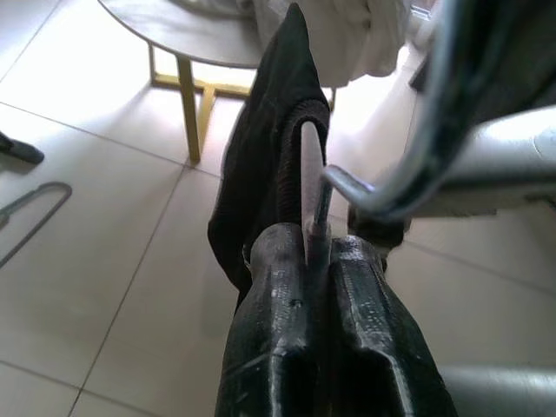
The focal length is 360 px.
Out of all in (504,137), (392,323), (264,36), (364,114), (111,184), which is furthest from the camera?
(364,114)

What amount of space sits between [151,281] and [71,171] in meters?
0.345

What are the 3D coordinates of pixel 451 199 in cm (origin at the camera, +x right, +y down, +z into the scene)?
(17.3, -1.1, 34.8)

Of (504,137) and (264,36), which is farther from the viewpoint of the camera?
(264,36)

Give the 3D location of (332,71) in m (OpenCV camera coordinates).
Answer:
(0.084, -0.218, 0.547)

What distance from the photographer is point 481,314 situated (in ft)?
2.837

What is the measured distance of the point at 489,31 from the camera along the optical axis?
0.072 m

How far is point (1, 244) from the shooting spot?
2.622ft

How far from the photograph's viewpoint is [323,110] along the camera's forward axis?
0.145 m

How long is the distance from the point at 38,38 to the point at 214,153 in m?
0.592

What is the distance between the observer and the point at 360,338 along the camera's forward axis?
5.9 centimetres

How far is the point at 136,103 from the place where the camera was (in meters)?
0.945

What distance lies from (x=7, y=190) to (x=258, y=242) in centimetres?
98.6

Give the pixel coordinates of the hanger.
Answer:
(311, 186)

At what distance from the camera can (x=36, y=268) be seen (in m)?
0.797

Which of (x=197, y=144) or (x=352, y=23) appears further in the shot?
(x=197, y=144)

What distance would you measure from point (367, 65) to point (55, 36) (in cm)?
88.5

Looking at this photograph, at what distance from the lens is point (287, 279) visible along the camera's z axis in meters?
0.071
